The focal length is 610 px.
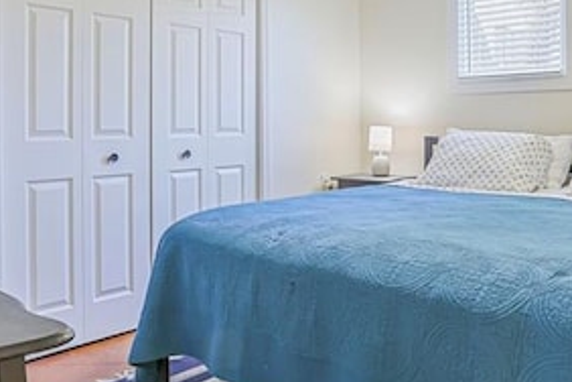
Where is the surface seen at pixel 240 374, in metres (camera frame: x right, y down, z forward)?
(-0.15, 0.62, 2.20)

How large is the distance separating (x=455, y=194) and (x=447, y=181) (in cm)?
32

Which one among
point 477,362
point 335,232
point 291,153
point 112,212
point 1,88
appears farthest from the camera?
point 291,153

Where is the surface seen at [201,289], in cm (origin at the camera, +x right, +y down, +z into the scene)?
(-31, 35, 233)

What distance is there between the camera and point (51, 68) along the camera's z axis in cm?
295

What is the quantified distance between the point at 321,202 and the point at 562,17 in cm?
200

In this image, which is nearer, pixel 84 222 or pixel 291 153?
pixel 84 222

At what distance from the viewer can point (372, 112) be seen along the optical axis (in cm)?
463

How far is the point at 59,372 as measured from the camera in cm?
288

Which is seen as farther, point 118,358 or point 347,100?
point 347,100

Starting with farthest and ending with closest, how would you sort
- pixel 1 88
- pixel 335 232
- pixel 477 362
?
1. pixel 1 88
2. pixel 335 232
3. pixel 477 362

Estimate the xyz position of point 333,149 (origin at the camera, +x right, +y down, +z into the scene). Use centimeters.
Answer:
(36, -32, 451)

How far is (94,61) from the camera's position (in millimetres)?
3097

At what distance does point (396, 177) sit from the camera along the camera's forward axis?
14.4 ft

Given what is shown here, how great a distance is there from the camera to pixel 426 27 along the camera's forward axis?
4168 mm

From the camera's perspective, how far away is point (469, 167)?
338cm

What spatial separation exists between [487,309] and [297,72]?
2909mm

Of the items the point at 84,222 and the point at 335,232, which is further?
the point at 84,222

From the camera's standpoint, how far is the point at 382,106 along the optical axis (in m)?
4.55

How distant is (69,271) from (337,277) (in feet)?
5.81

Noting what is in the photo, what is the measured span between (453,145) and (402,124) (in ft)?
3.00

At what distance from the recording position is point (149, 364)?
2.59 meters

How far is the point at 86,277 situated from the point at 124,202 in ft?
1.39
